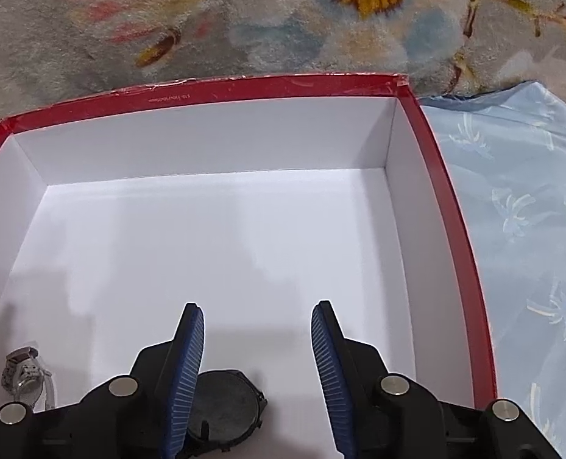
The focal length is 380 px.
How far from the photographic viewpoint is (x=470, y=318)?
0.14 m

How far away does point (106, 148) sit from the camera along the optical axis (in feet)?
0.92

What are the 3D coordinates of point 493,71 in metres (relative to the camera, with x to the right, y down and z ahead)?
(0.222, -0.162, 0.324)

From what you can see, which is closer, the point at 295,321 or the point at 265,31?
the point at 295,321

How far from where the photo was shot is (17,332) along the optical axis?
9.10 inches

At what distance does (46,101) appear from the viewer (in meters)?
0.35

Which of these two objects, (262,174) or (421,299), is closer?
(421,299)

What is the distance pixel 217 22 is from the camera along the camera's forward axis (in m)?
0.29

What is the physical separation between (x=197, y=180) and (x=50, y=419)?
25.6 cm

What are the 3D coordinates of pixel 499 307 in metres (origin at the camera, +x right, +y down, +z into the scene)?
(0.160, 0.058, 0.242)

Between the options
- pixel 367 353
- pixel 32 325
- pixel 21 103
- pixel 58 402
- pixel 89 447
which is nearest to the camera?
pixel 89 447

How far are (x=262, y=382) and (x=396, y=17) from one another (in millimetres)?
303

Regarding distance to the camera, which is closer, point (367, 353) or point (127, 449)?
point (127, 449)

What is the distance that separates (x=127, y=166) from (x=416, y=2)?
11.30 inches

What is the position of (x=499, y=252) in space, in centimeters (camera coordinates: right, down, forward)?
(17.1, 1.9, 26.3)

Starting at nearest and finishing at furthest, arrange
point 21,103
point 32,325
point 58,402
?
point 58,402, point 32,325, point 21,103

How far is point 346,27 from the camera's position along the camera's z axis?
29.2 cm

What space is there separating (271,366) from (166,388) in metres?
0.15

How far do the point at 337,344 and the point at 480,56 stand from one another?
0.35 metres

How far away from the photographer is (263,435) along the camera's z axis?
7.56 inches

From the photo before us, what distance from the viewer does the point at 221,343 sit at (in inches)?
8.96

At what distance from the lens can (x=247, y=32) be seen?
0.30 m

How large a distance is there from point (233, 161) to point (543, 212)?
0.894 ft
